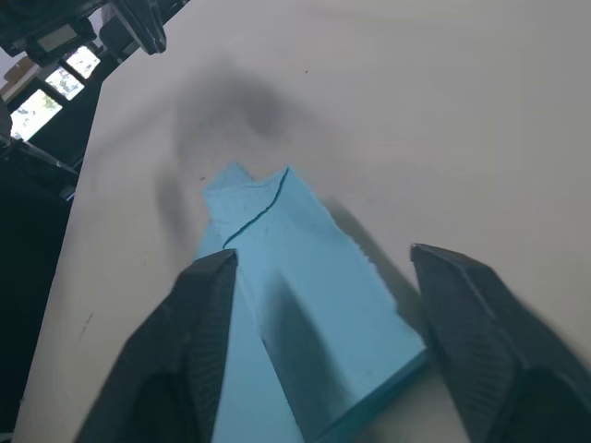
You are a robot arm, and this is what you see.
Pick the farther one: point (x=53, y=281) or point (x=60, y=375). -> point (x=53, y=281)
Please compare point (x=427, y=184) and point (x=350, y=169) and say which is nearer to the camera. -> point (x=427, y=184)
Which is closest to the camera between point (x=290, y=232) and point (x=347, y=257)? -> point (x=347, y=257)
